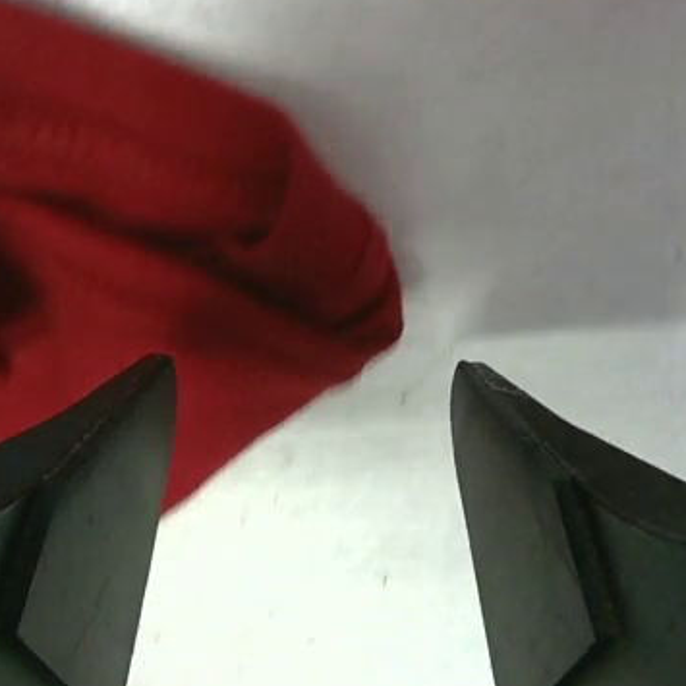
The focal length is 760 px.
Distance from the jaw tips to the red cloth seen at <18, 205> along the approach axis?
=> 20 millimetres.
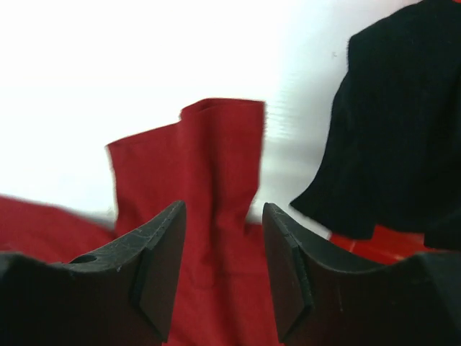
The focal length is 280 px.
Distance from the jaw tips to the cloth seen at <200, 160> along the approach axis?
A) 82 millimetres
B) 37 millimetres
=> A
